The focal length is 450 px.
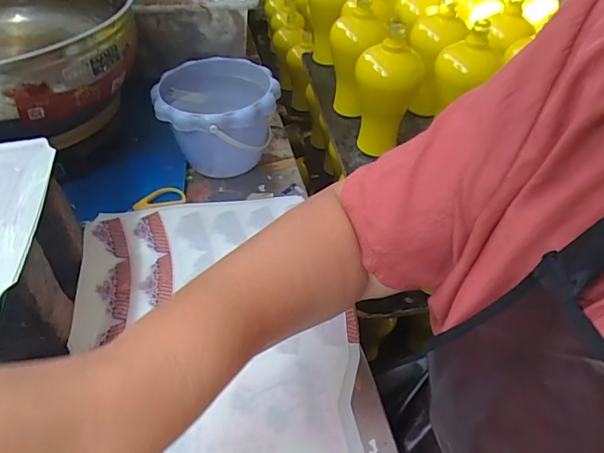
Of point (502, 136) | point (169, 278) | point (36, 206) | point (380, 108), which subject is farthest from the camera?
point (380, 108)

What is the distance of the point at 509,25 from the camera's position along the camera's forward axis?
0.766 m

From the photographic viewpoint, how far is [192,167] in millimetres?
620

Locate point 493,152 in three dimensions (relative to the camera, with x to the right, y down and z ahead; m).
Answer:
(0.102, -0.039, 0.237)

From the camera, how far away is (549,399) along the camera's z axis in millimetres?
213

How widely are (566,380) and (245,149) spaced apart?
1.412 feet

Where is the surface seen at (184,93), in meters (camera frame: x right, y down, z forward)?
(-0.157, -0.177, 0.597)

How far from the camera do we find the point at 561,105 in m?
0.212

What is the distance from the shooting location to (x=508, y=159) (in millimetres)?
233

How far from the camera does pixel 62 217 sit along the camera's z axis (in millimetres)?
435

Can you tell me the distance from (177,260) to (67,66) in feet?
0.781

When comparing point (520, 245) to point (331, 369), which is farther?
point (331, 369)

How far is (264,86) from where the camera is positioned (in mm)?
593

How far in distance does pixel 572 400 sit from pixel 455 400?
7.2 centimetres

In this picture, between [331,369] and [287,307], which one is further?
[331,369]

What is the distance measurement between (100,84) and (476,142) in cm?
42.4

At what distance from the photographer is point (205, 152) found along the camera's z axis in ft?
1.841

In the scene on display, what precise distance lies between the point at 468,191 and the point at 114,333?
0.361 m

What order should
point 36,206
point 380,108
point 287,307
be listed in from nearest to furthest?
point 287,307, point 36,206, point 380,108

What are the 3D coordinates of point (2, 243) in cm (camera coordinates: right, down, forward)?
(-23.4, 1.3, 34.8)

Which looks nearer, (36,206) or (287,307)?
(287,307)

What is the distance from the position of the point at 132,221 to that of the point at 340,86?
0.480 metres

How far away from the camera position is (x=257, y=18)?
5.761ft
